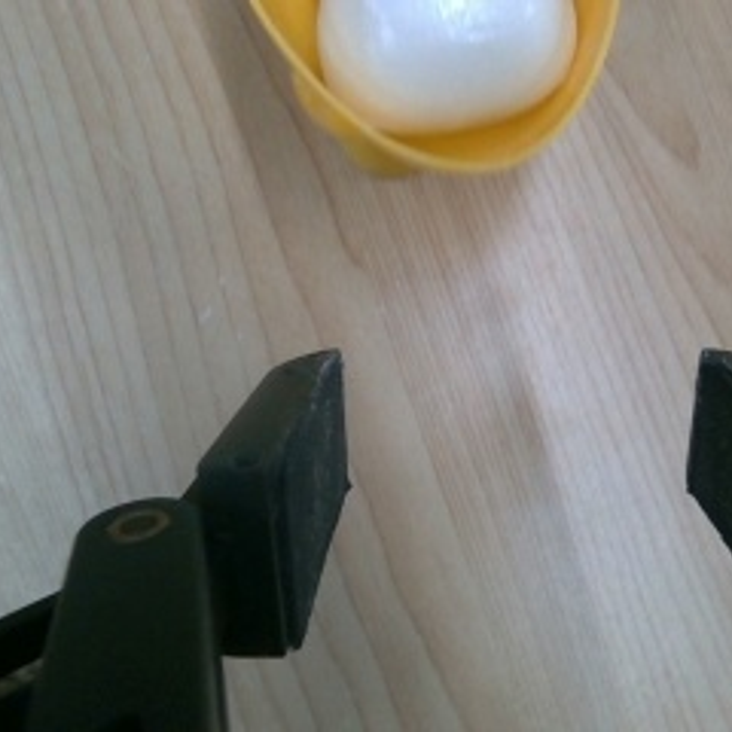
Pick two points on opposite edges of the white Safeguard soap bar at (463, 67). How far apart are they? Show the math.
Actual size ≈ 4.7 cm
Edges: (324, 67), (568, 67)
Size in the image = 568 − 324 = 244 px
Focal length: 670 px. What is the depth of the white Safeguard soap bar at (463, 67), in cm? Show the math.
Distance from the camera = focal length × actual size / size in the image = 670 × 4.7 / 244 = 12.9 cm
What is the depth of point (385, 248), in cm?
17.2
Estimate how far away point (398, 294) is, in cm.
17.2
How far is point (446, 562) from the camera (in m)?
0.17
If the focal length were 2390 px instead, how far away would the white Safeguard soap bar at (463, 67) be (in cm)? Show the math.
Distance from the camera = focal length × actual size / size in the image = 2390 × 4.7 / 244 = 46.0 cm
